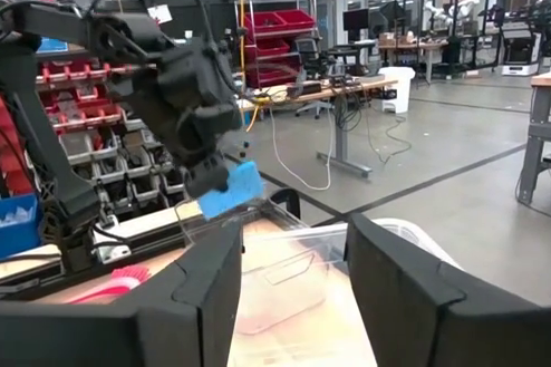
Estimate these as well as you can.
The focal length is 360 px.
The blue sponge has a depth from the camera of 54.7 centimeters.
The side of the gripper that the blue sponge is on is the left.
